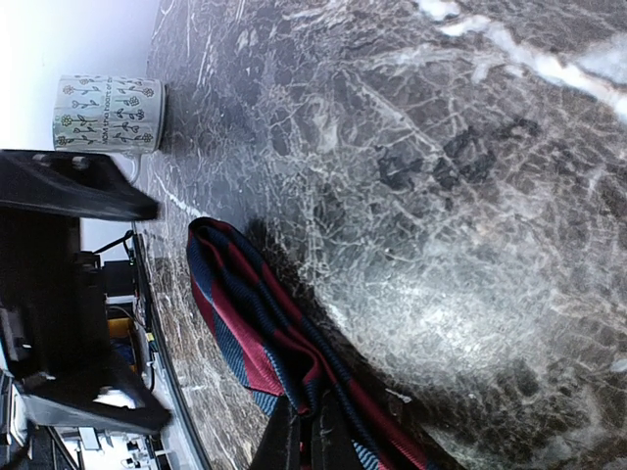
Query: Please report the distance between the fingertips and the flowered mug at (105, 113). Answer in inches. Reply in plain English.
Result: The flowered mug at (105, 113) is 12.5 in away.
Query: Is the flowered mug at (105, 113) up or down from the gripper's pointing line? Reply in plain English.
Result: Shift up.
